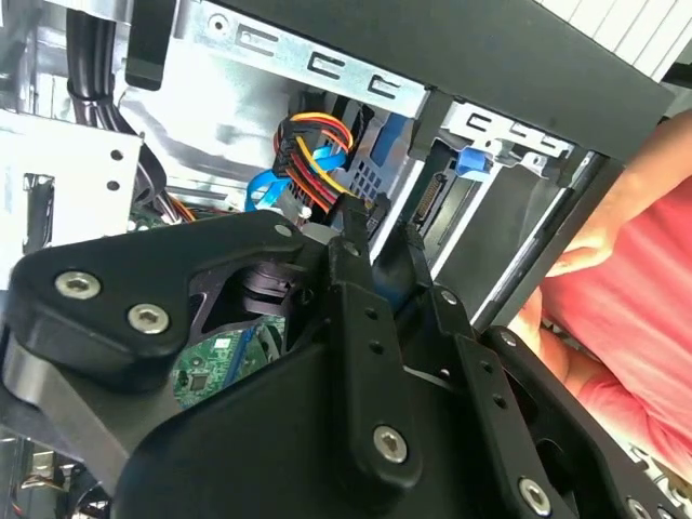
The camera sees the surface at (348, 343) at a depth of 7.9 centimetres.
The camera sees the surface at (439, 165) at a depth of 19.7 centimetres.
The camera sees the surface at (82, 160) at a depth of 12.3 centimetres.
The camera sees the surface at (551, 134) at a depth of 18.3 centimetres.
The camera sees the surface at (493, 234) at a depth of 26.0 centimetres.
